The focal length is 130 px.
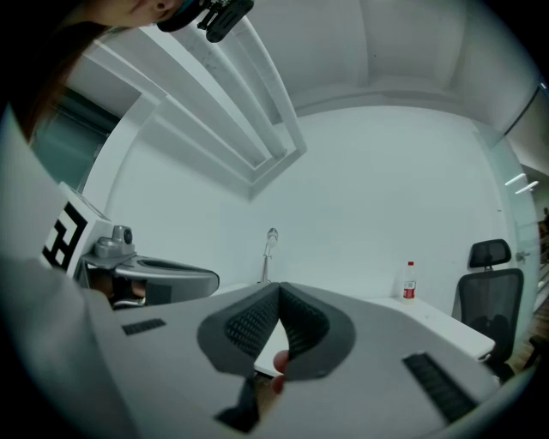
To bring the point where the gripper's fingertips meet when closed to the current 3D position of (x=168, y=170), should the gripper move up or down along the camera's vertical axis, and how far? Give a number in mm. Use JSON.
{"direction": "up", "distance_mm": 311}

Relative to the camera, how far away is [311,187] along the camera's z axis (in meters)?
0.929

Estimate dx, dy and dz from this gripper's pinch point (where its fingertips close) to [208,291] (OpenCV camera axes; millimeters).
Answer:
(-66, 26, 13)

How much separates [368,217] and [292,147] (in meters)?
0.863

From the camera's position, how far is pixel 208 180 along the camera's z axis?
791 millimetres

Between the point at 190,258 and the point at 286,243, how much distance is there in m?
0.625

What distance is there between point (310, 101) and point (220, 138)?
134.8 centimetres

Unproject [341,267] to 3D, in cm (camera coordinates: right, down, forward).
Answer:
(40.2, 30.3, 72.3)

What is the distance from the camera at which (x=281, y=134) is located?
1.196 m

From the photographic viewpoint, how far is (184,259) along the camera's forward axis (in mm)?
611

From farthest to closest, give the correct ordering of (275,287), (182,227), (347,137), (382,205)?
1. (347,137)
2. (382,205)
3. (182,227)
4. (275,287)

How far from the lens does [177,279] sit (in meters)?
0.092

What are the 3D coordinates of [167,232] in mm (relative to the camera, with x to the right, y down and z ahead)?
(-556, 75, 545)

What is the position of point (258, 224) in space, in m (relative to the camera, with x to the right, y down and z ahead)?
(-0.146, 0.050, 1.045)

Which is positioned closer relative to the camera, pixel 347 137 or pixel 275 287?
pixel 275 287

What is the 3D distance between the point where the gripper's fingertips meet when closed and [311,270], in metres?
0.782

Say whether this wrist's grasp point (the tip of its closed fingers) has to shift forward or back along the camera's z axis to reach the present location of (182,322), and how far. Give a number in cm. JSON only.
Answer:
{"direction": "back", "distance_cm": 6.6}

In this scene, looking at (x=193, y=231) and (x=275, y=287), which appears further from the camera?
(x=193, y=231)

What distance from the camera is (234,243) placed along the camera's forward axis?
950 millimetres

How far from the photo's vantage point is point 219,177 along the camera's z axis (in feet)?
2.845

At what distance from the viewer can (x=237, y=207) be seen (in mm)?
1009

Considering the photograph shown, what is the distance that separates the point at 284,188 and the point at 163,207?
827 mm

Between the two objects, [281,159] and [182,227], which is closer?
[182,227]

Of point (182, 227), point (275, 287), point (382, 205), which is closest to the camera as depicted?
point (275, 287)

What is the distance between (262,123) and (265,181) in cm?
47.4

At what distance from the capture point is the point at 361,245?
2.307 feet

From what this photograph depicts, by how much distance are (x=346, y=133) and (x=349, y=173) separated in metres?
0.413
